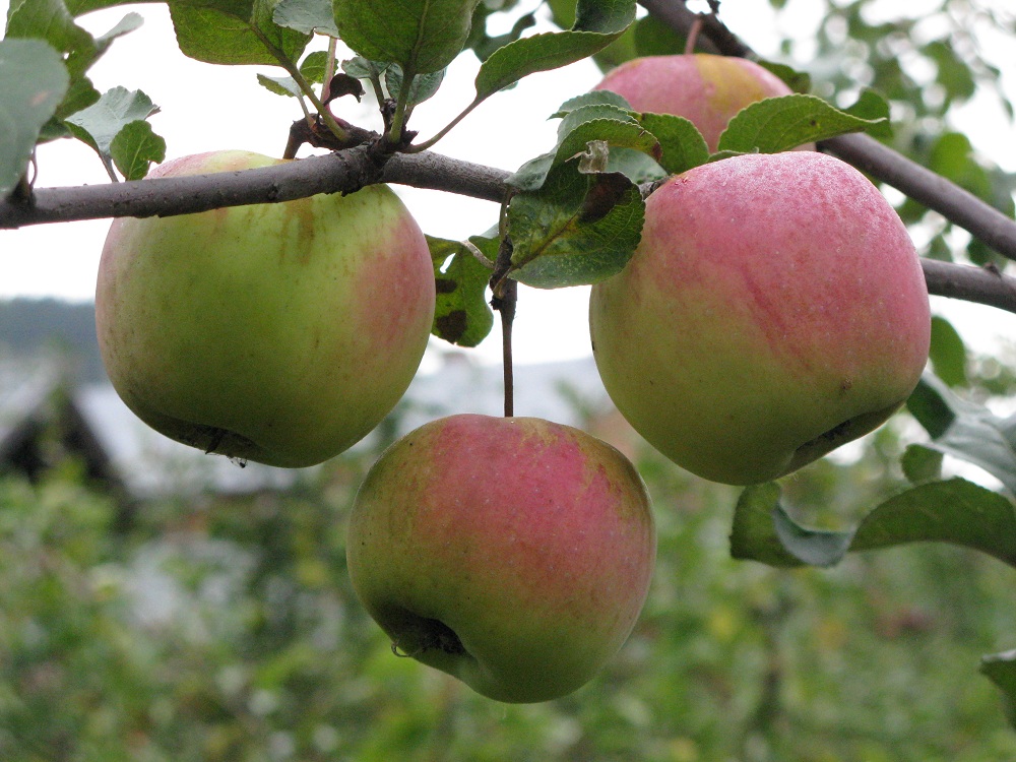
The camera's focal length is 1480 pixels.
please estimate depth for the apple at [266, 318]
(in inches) Approx. 12.5 in.
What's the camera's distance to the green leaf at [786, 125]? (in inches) Approx. 14.1 in.
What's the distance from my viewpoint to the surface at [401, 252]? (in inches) Approx. 13.4 in.
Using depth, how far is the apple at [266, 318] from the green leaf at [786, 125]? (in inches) Approx. 5.3 in.
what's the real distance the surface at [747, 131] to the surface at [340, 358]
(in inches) Approx. 4.5 in.
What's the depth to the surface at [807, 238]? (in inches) Approx. 12.7 in.
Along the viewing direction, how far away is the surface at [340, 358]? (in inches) Approx. 12.9 in.
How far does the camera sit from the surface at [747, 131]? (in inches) Approx. 14.2 in.
